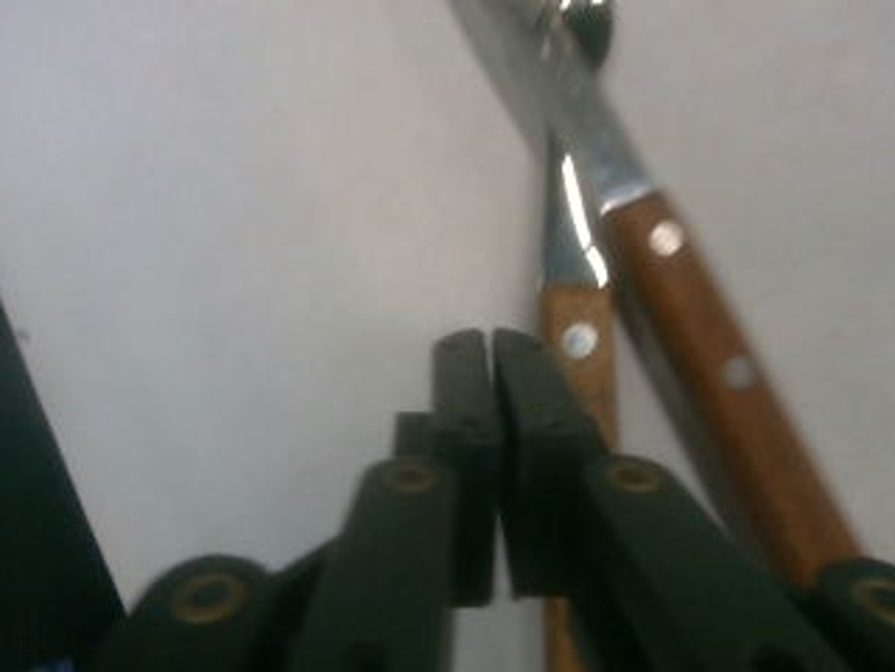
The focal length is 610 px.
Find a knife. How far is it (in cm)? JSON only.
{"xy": [521, 40], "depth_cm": 13.1}
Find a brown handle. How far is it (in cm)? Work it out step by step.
Position in the image: (784, 497)
Opposite edges: (693, 406), (762, 369)
Size in the image = sqrt((762 - 693)^2 + (406 - 369)^2) = 78 px
Physical size ≈ 1.3 cm
Depth = focal length * physical size / size in the image = 610 * 1.3 / 78 = 10.2 cm
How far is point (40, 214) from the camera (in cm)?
14.0
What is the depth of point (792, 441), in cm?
10.5
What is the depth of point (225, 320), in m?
0.132
